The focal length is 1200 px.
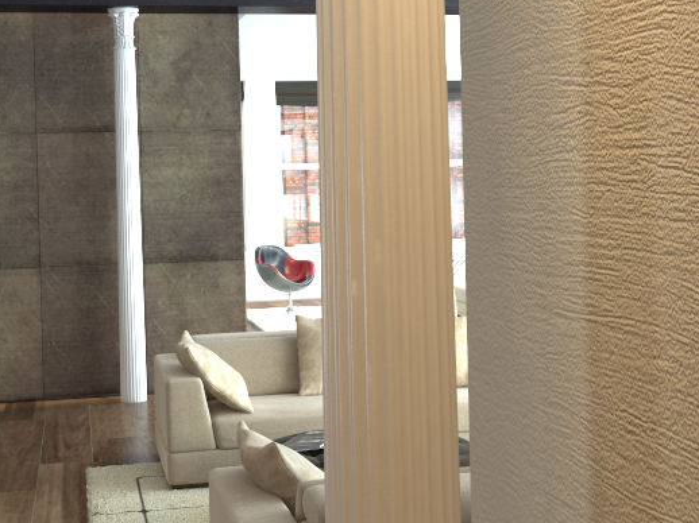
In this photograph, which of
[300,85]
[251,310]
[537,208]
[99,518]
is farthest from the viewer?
[300,85]

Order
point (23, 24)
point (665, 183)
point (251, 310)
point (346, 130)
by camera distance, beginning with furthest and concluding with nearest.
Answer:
point (251, 310), point (23, 24), point (346, 130), point (665, 183)

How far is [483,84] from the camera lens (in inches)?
76.3

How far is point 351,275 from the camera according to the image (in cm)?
146

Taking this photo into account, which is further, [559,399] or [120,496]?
[120,496]

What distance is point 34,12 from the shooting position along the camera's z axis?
345 inches

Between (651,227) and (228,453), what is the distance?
198 inches

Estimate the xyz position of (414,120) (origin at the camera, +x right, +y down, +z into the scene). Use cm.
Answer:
(8, -17, 145)

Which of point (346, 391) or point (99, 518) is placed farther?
point (99, 518)

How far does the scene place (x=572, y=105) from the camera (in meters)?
1.60

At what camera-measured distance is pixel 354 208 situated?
1457mm

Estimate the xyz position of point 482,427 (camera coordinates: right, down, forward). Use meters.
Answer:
(0.22, 0.28, 2.02)

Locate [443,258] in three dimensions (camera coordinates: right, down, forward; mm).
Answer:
(116, -5, 1485)

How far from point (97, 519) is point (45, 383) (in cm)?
350

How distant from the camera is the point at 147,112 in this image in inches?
356

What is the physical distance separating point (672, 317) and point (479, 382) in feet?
2.28

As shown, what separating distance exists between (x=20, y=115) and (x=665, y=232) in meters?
8.04

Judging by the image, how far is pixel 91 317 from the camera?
9.03 metres

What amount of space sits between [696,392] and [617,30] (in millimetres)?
453

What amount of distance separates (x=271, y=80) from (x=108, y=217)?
7.38 m

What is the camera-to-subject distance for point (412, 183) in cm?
145

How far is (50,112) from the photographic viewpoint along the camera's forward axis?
8.87 metres

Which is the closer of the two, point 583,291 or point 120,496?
point 583,291
